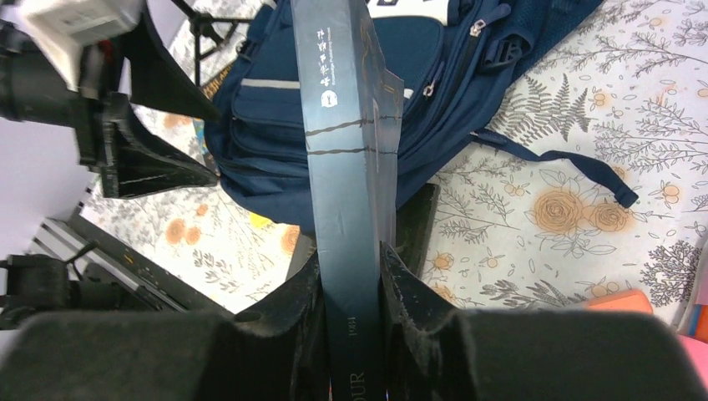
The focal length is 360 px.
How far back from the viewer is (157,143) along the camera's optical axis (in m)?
0.262

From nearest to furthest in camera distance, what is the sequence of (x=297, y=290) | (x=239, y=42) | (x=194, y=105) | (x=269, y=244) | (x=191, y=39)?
(x=297, y=290), (x=194, y=105), (x=269, y=244), (x=239, y=42), (x=191, y=39)

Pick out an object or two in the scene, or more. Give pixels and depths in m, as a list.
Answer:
- bag [442, 50]: 0.353 m

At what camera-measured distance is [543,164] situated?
0.355m

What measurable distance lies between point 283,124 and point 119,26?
0.586 ft

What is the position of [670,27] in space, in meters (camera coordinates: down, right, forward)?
(-0.171, 0.304, 0.347)

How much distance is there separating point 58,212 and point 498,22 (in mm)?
830

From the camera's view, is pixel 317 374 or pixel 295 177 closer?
pixel 317 374

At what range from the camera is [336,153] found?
9.4 centimetres

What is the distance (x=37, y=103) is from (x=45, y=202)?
23.88 inches

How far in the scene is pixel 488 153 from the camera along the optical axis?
0.382 m

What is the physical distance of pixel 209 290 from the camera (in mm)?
477

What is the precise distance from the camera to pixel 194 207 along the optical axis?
53.8 centimetres

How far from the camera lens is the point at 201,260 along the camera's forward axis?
0.499m

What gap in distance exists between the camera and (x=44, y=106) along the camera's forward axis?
0.235 m

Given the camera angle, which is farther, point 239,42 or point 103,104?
point 239,42

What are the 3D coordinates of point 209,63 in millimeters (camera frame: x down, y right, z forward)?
(-247, -260, 630)

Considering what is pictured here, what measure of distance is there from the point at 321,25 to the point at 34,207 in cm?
84.6
